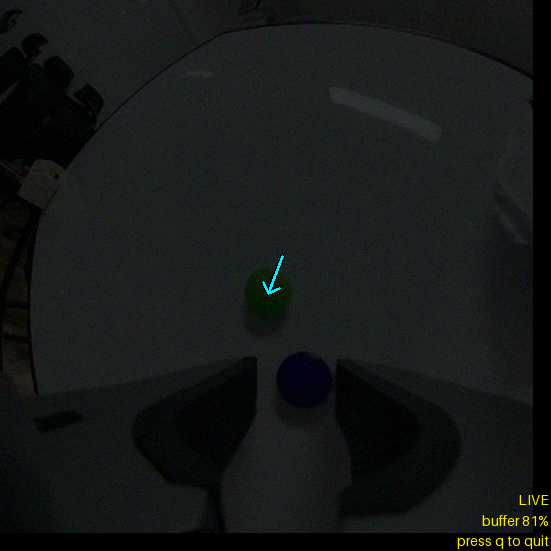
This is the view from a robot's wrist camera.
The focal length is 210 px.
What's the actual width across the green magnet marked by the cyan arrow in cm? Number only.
2.8
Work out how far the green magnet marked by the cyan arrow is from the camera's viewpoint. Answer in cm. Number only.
11.9
